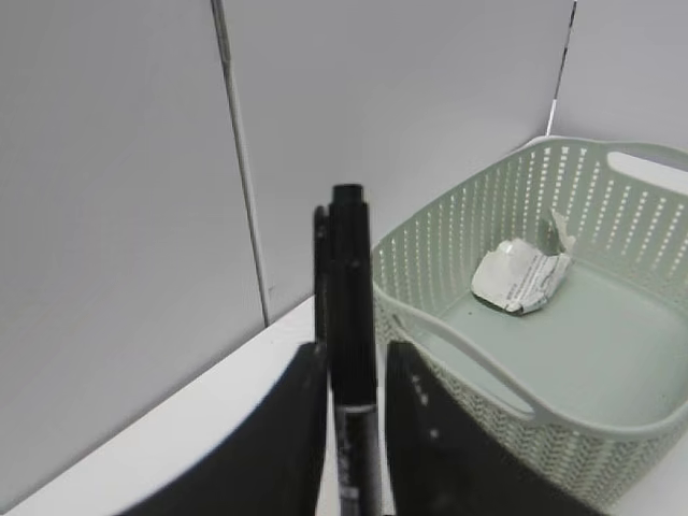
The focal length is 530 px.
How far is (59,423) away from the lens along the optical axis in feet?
0.862

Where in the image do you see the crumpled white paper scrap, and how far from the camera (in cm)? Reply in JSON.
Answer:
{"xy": [521, 277], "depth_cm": 35.1}

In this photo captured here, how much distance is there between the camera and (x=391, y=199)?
0.403 metres

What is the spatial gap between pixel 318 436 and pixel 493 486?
1.56 inches

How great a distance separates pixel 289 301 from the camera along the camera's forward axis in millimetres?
360

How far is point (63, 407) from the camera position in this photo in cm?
26.1

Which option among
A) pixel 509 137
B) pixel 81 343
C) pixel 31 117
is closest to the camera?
pixel 31 117

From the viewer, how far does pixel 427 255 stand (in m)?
0.316

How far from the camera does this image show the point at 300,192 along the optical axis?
1.059ft

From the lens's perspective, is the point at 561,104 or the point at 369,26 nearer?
the point at 369,26

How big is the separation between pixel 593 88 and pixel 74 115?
0.480m

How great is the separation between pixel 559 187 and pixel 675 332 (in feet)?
0.377

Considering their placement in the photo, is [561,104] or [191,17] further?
[561,104]

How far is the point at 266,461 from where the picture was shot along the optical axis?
0.073 meters

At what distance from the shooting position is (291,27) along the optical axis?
0.267 m

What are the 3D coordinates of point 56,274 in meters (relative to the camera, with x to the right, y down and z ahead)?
(-0.124, 0.015, 0.231)

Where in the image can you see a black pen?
[349, 324]

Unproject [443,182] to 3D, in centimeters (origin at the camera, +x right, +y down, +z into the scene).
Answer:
(8.6, -4.9, 45.3)

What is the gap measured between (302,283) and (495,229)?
0.458 feet
